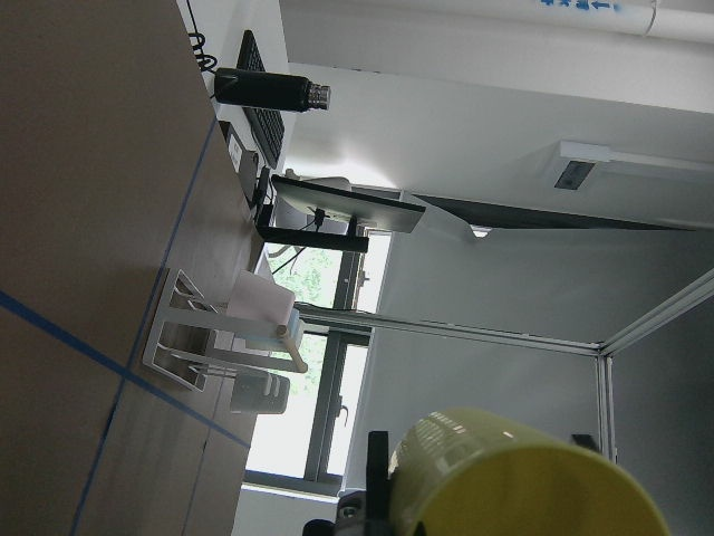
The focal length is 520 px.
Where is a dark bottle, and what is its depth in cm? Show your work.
Location: (243, 88)
Edges: (215, 85), (329, 97)
Size in pixels = √((329 - 215)² + (97 - 85)²) = 115 px
Real size ≈ 22.8 cm
Distance = focal length · real size / size in pixels = 520 · 22.8 / 115 = 103.1 cm
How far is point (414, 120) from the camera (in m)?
2.54
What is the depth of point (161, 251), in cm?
66.4
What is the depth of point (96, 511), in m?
0.59
